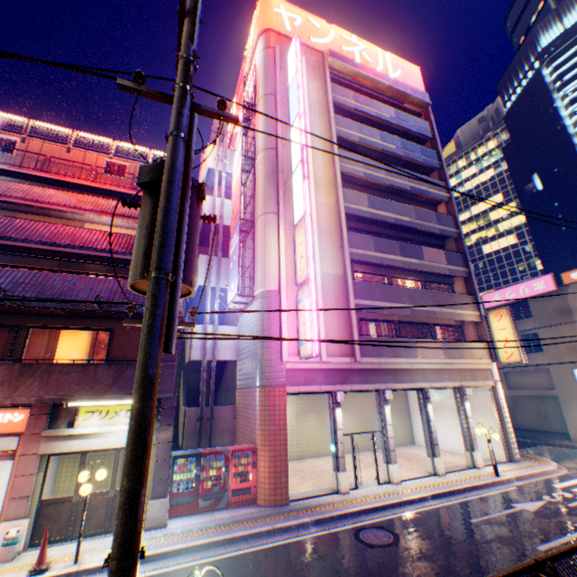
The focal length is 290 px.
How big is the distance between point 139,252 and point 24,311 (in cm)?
1044

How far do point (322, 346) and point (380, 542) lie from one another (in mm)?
7256

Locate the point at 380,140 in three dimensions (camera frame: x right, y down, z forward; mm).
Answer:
(6887, -11052, 21500)

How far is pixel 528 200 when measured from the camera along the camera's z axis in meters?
51.8

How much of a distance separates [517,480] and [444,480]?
12.4 feet

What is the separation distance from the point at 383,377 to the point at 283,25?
2569 cm

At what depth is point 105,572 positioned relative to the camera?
7.83 m

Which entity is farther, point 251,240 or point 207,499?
point 251,240

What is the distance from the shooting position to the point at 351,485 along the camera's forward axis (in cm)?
1357

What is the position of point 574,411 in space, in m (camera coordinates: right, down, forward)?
(21.92, 9.42, 22.09)

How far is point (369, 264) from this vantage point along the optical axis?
1892 centimetres

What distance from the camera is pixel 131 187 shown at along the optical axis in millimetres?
18844

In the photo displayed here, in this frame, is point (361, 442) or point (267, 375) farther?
point (361, 442)

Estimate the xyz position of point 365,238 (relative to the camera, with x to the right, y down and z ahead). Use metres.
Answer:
(4.72, -3.06, 17.66)

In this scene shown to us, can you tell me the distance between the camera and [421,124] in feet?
80.0

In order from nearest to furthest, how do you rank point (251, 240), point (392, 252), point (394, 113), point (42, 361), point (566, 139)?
1. point (42, 361)
2. point (251, 240)
3. point (392, 252)
4. point (394, 113)
5. point (566, 139)

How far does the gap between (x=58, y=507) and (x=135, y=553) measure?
10701 millimetres

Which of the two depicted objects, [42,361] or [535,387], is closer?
[42,361]

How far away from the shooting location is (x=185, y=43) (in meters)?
4.00

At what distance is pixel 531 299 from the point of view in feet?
83.7

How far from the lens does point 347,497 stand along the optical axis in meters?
12.1

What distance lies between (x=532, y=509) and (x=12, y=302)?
20106 mm

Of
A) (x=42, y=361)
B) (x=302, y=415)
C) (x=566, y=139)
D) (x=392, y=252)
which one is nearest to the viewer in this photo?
(x=42, y=361)
